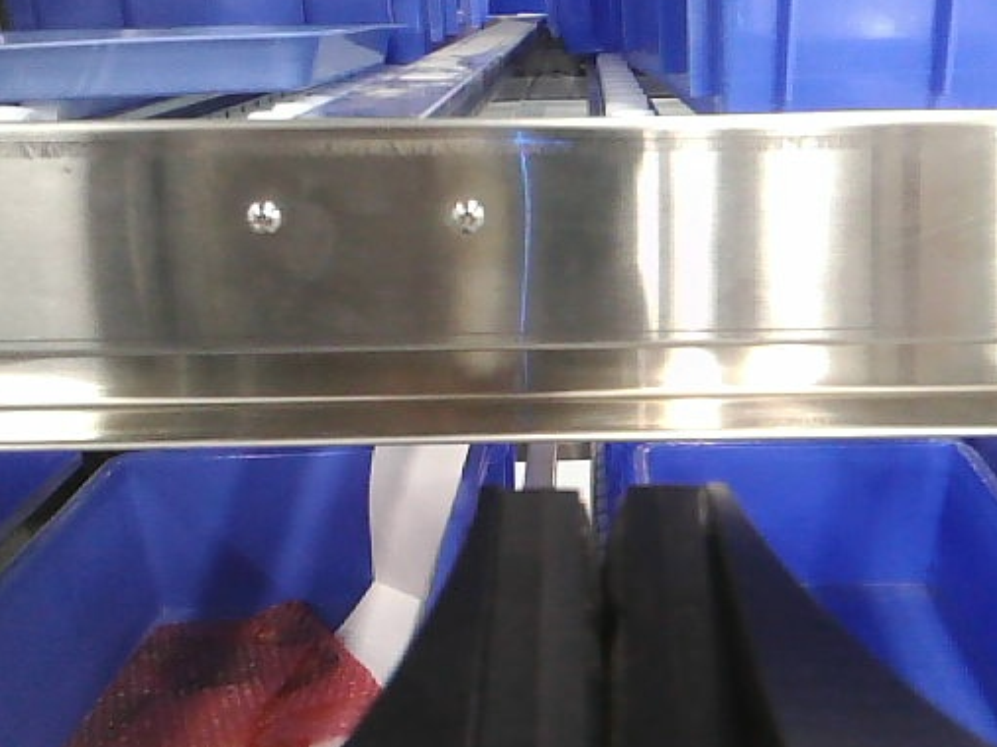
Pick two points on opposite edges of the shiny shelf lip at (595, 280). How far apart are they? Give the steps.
Physical size ≈ 9.2 cm
Endpoints: (593, 124), (598, 431)
Size in the image = √((598 − 593)² + (431 − 124)²) = 307 px
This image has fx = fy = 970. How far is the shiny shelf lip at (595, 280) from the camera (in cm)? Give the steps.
Depth = focal length × physical size / size in the image = 970 × 9.2 / 307 = 29.1 cm
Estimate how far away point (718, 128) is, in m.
0.27
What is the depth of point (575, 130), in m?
0.27
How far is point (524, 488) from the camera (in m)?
0.11
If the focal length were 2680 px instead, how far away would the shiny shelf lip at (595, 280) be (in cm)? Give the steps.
Depth = focal length × physical size / size in the image = 2680 × 9.2 / 307 = 80.3 cm
